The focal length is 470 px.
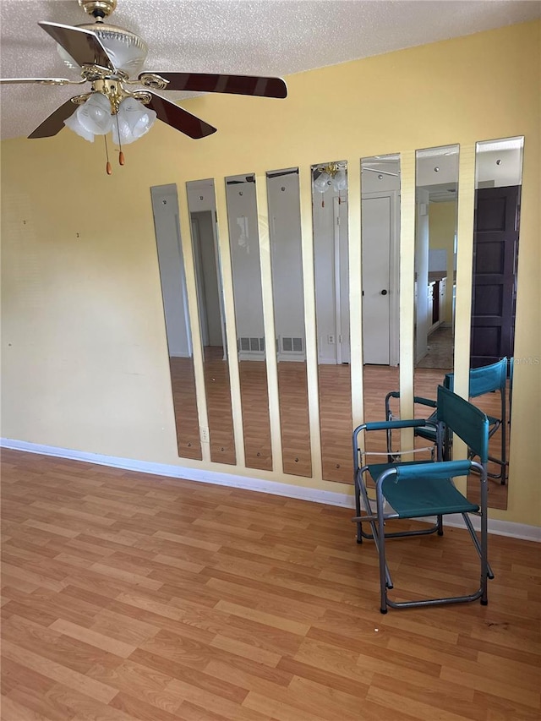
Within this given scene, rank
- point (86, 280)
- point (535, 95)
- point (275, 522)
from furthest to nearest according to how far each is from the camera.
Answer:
point (86, 280), point (275, 522), point (535, 95)

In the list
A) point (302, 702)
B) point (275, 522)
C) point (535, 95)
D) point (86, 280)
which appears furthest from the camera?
point (86, 280)

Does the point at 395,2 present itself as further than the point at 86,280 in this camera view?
No

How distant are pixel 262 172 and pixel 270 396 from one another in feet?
4.42

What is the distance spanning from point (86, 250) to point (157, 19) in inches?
72.4

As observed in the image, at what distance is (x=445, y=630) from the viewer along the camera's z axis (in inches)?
74.2

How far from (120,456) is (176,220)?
1874 mm

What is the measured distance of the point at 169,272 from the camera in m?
3.12

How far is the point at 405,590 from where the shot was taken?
6.93 feet

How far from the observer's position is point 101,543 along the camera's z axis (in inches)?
105

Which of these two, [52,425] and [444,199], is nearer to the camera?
[444,199]

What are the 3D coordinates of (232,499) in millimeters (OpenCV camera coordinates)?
(-246, 906, 3041)

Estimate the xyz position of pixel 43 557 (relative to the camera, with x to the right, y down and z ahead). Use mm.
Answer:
(-1252, 1087, 2568)

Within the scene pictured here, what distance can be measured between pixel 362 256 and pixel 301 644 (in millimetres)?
1894

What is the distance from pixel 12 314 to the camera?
3.82 metres

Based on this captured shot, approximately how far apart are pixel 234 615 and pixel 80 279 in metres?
2.55

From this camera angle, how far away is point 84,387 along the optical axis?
3674 millimetres

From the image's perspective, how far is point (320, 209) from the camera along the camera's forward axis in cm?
262

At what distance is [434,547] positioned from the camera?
242 centimetres

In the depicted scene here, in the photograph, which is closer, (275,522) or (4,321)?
(275,522)

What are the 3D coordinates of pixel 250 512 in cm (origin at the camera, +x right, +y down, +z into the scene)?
(-12, 93, 286)

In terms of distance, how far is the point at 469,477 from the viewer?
2.49 meters

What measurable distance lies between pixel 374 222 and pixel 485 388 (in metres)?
1.05
